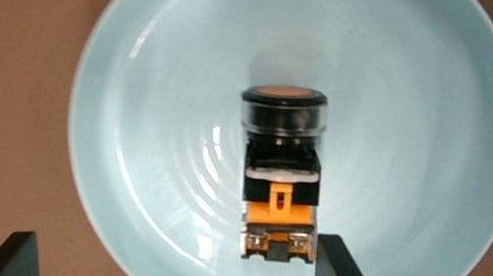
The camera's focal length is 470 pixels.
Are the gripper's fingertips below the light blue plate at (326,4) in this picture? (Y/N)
Y
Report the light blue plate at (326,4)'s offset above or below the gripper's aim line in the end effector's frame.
up by 9.1 centimetres
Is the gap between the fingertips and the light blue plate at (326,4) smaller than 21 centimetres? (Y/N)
Y
